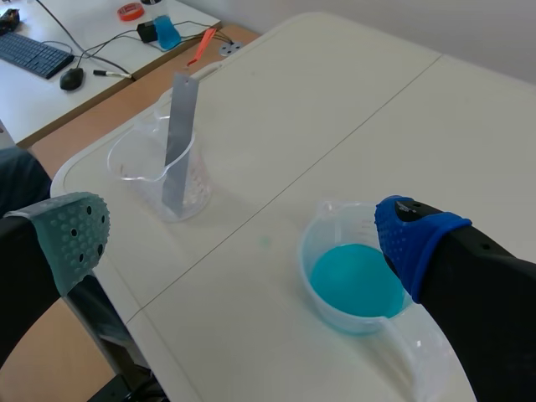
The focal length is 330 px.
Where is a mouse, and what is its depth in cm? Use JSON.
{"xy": [71, 79], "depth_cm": 95.3}
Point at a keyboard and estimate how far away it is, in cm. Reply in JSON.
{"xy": [30, 54], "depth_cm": 108.8}
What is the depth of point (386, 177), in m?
0.378
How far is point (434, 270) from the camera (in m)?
0.090
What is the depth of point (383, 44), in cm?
51.5
